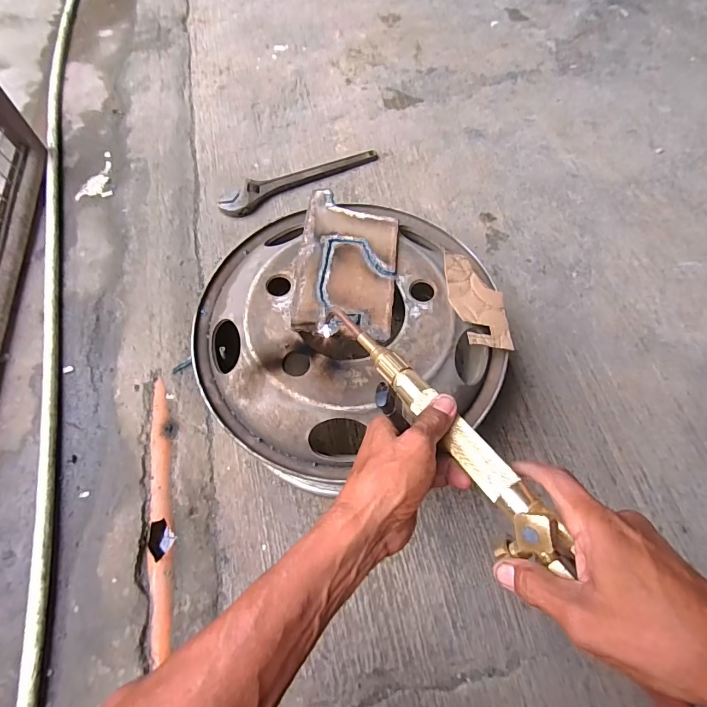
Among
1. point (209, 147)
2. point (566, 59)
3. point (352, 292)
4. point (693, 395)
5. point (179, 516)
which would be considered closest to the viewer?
point (352, 292)

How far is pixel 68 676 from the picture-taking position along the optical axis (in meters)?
0.532

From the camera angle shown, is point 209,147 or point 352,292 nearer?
point 352,292

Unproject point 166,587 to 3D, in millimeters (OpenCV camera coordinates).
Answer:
(-262, 328, 575)

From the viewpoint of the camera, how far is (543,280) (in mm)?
830

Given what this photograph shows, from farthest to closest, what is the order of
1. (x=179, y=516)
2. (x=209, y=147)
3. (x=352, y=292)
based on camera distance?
(x=209, y=147)
(x=179, y=516)
(x=352, y=292)

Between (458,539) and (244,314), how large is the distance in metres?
0.451

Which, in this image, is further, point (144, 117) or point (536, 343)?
point (144, 117)

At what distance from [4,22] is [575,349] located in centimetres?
191.2

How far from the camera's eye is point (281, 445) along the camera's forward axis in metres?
0.506

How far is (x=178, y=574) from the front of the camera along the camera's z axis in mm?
585

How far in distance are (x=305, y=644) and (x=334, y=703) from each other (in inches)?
15.44

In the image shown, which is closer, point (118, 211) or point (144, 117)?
point (118, 211)

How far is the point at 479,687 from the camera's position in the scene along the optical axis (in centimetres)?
53.9

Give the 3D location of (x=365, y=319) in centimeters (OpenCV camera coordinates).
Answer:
(1.6, -4.4, 53.2)

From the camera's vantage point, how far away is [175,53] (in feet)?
3.909

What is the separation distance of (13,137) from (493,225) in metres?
1.065

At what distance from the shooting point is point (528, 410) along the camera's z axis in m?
0.708

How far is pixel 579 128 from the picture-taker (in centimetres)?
104.6

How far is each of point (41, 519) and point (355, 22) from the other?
152.5 centimetres

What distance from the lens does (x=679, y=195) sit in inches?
36.97

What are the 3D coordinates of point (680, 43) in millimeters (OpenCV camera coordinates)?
(983, -932, 1231)

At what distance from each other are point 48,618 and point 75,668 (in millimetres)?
79
